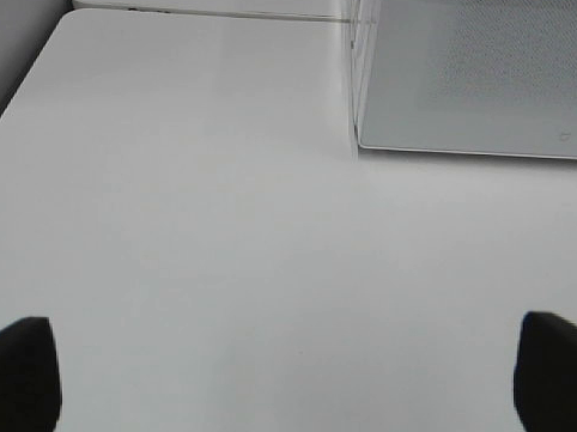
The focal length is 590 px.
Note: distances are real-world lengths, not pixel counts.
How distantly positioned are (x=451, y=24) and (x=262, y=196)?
19.6cm

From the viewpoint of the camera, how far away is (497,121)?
18.43 inches

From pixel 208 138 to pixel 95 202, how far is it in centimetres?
11.8

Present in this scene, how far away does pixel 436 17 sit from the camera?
403 mm

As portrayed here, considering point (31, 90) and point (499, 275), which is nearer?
point (499, 275)

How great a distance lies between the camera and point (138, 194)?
0.492 metres

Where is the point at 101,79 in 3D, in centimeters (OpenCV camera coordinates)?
(-19.0, -13.9, 60.0)

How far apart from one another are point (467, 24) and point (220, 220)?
233 millimetres

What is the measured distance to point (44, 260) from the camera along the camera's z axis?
44.5 cm

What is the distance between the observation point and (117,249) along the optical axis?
17.81 inches

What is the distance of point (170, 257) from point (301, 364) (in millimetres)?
131

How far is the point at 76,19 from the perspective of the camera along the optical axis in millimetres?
678

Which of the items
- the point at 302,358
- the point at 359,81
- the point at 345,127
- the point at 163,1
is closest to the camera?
the point at 302,358

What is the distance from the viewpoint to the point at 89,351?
1.289 feet

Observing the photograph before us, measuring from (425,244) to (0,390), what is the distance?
0.385m

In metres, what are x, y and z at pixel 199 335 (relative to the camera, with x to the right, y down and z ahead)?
(-0.060, 0.081, 0.401)

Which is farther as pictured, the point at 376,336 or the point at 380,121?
the point at 380,121

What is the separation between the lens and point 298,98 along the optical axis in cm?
57.9

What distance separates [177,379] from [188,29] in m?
0.425

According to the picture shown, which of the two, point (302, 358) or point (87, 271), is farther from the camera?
point (87, 271)

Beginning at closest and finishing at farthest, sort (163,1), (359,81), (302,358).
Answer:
(302,358) < (359,81) < (163,1)

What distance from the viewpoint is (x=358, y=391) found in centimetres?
37.5

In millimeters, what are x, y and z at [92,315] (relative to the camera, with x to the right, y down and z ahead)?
(-135, 69, 412)
